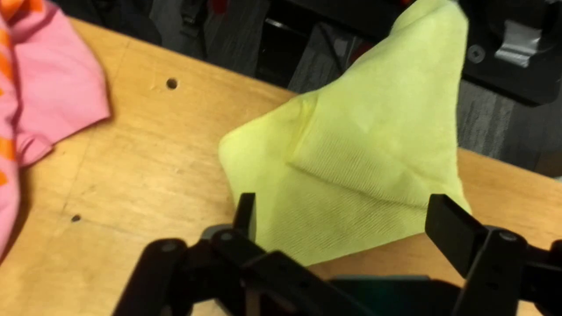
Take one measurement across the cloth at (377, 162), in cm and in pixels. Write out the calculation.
Physical span ~ 12.9 cm
Endpoints: (336, 80), (413, 234)
Apparent span = sqrt((413 - 336)**2 + (234 - 80)**2) = 172 px
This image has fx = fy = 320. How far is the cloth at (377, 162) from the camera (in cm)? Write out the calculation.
Distance = focal length * physical span / apparent span = 320 * 12.9 / 172 = 24.0 cm
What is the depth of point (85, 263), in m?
0.227
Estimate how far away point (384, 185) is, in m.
0.232
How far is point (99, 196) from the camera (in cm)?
23.4
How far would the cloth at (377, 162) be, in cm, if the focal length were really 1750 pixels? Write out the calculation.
Distance = focal length * physical span / apparent span = 1750 * 12.9 / 172 = 131.2 cm
